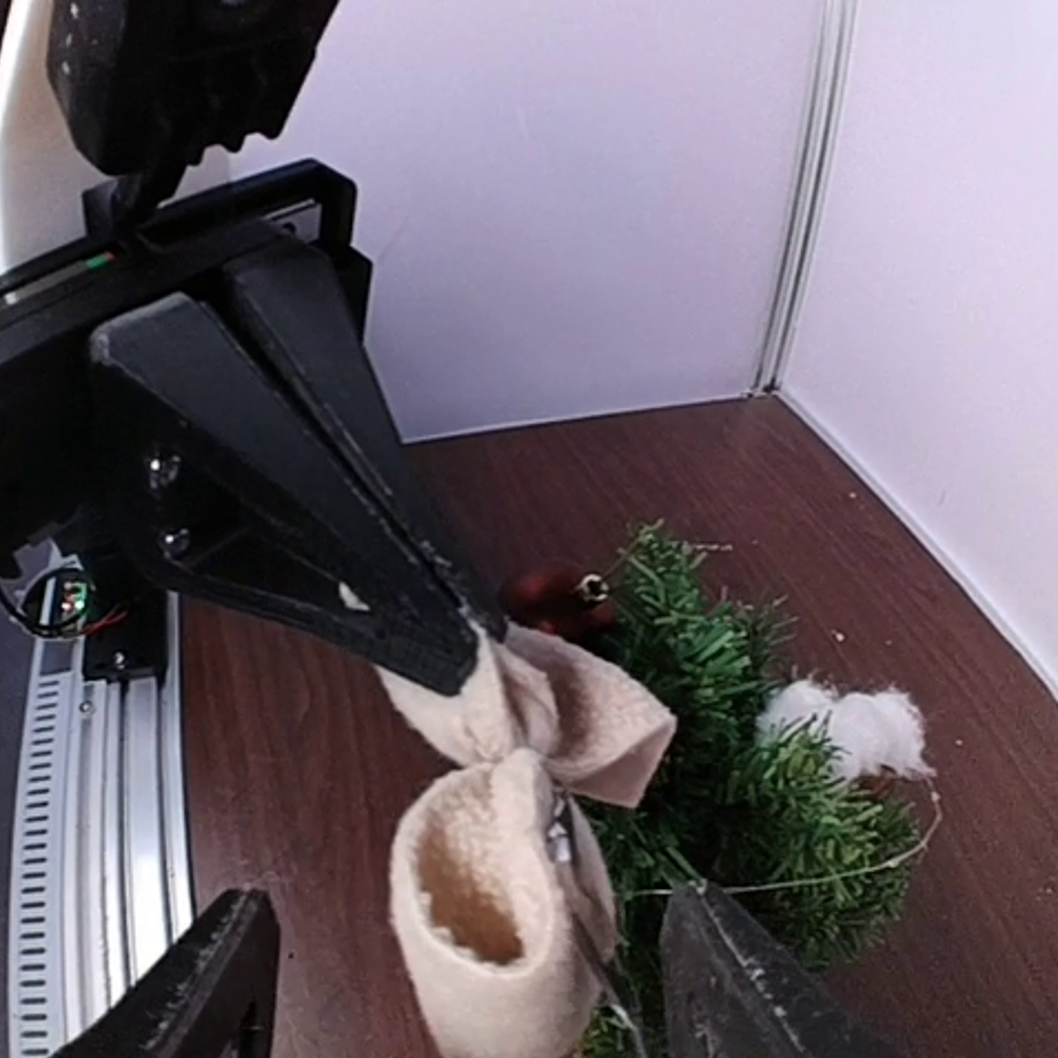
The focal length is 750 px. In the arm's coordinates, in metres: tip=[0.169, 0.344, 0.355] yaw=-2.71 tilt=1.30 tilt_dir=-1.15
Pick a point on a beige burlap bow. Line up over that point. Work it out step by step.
Beige burlap bow: at (544, 719)
Spot straight below the gripper: (471, 930)
Offset right in the image: about 0.012 m
Offset up in the image: about 0.035 m
Image right, in the arm's axes = (cos(yaw), sin(yaw)) = (cos(-2.71), sin(-2.71)) = (-0.908, -0.418)
Image up, in the arm's axes = (-sin(yaw), cos(yaw)) = (0.418, -0.908)
Move = offset right * image right + offset up * image up = 0.012 * (-0.908, -0.418) + 0.035 * (0.418, -0.908) = (0.004, -0.037) m
New position = tip + move = (0.169, 0.344) + (0.004, -0.037) = (0.173, 0.307) m
Length of the move = sqrt(0.004^2 + (-0.037)^2) = 0.037 m
Lined up to begin with (within 0.02 m)? 0.037 >= 0.02, so no
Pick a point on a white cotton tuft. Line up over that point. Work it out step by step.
White cotton tuft: at (875, 730)
Spot straight below the gripper: (471, 930)
Offset right in the image: about 0.136 m
Offset up in the image: about 0.087 m
Image right, in the arm's axes = (cos(yaw), sin(yaw)) = (cos(-2.71), sin(-2.71)) = (-0.908, -0.418)
Image up, in the arm's axes = (-sin(yaw), cos(yaw)) = (0.418, -0.908)
Move = offset right * image right + offset up * image up = 0.136 * (-0.908, -0.418) + 0.087 * (0.418, -0.908) = (-0.087, -0.136) m
New position = tip + move = (0.169, 0.344) + (-0.087, -0.136) = (0.082, 0.208) m
Length of the move = sqrt((-0.087)^2 + (-0.136)^2) = 0.161 m
Lined up to begin with (within 0.02 m)? 0.161 >= 0.02, so no
